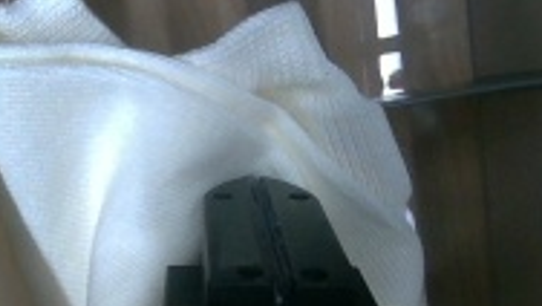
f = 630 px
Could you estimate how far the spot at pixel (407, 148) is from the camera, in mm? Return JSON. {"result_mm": 178}
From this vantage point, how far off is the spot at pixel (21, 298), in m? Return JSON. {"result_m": 0.158}
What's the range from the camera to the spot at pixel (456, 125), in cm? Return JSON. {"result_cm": 18.1}
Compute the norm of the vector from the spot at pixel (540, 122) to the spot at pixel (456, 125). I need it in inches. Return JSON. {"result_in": 0.9}
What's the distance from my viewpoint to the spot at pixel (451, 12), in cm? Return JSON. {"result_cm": 17.8}
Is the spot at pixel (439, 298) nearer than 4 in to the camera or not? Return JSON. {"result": false}
